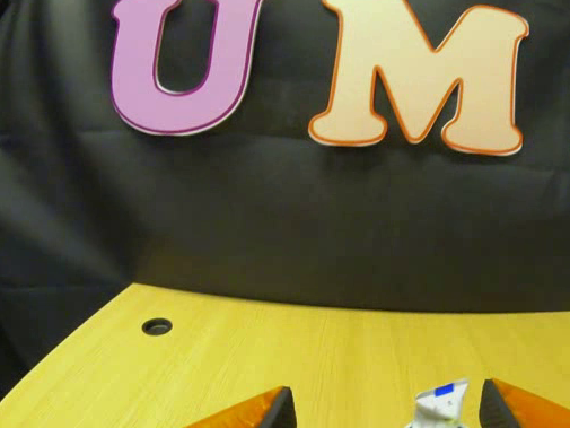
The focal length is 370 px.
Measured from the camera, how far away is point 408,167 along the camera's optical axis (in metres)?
0.536

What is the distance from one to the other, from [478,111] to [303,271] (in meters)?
0.422

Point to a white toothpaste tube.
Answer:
(443, 418)

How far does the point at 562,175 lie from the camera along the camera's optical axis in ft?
1.633

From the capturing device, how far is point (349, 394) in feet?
1.400

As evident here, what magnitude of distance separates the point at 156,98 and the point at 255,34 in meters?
0.186

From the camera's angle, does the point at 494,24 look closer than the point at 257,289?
Yes

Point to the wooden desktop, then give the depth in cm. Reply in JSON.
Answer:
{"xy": [345, 354], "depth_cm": 51.7}

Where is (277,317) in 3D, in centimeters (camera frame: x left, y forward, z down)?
(2.1, 61.8, 20.6)

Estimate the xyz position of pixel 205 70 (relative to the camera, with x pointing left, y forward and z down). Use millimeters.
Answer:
(134, 508, -244)

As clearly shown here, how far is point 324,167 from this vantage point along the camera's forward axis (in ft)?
1.801

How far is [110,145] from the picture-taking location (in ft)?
1.826

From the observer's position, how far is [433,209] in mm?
552

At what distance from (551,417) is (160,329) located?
0.587m

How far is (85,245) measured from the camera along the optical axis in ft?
2.014

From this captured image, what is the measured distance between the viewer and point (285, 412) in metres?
0.125

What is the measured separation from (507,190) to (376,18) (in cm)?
39.0

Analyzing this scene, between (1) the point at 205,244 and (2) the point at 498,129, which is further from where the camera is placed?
(1) the point at 205,244
